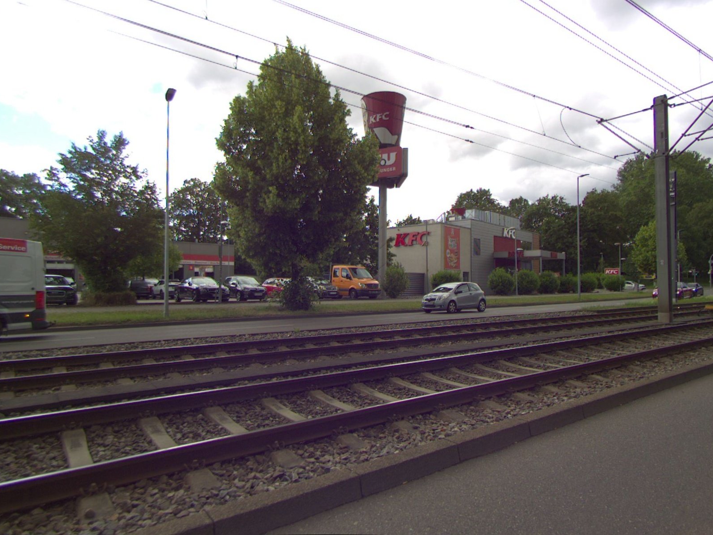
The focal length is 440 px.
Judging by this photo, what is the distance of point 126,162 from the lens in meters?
22.1

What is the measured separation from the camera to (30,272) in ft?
34.8

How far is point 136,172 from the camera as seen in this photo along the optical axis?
2232 cm

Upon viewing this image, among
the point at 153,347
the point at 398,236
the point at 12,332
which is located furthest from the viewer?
the point at 398,236

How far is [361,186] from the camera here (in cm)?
1910

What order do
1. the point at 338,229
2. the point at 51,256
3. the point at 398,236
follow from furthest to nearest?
the point at 398,236
the point at 338,229
the point at 51,256

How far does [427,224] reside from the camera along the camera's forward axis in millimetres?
43689

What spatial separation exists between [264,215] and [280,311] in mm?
3963

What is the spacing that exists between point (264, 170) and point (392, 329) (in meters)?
9.37

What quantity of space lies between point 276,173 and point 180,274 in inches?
2041

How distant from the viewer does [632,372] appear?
6.54m

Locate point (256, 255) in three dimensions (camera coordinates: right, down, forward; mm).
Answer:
(-4148, -498, 18047)

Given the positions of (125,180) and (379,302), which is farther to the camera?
(379,302)

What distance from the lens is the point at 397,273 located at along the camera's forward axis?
30.9 metres

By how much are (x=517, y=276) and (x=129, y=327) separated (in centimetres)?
3709

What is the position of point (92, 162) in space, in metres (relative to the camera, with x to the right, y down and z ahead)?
(-12.35, -4.71, 19.86)

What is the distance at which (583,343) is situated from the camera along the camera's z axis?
973 cm

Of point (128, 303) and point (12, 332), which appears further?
point (128, 303)

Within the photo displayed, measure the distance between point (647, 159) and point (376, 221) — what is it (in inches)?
776

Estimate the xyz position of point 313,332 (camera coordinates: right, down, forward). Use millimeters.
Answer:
(-962, 1409, 9789)

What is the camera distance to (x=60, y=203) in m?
19.0

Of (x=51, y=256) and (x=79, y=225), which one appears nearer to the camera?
(x=51, y=256)

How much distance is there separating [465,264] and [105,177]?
35.4 m
